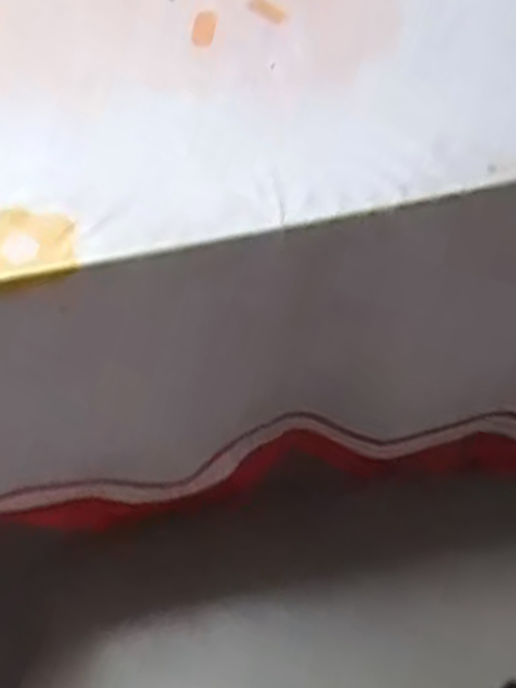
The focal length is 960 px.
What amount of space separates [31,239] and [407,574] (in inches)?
16.59

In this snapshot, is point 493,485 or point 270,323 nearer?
point 270,323

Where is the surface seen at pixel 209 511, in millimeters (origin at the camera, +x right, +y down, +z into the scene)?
(-39, 132, 757)

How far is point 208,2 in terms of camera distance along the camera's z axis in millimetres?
650

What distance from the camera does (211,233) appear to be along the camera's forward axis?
21.02 inches

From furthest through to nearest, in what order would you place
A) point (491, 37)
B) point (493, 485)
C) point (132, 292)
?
point (493, 485)
point (491, 37)
point (132, 292)

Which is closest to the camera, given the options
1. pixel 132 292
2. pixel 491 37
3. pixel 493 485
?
pixel 132 292

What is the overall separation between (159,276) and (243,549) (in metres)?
0.290

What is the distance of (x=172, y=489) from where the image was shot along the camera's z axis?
2.445 feet

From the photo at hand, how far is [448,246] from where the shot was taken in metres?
0.606

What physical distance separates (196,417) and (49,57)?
261 mm

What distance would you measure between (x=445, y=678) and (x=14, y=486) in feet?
1.154

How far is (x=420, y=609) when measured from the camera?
0.761m

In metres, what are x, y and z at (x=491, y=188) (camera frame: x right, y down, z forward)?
(0.131, -0.088, 0.560)

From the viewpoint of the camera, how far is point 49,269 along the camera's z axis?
0.507 m

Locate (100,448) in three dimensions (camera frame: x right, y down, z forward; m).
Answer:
(-0.112, 0.074, 0.673)

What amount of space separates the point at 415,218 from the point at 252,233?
101mm

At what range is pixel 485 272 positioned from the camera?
0.637 meters

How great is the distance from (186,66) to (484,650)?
1.590ft

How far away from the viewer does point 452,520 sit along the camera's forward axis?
76.6 cm

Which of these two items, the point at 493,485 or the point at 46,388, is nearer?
the point at 46,388

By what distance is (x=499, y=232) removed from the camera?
23.68 inches

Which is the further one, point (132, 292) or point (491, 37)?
point (491, 37)
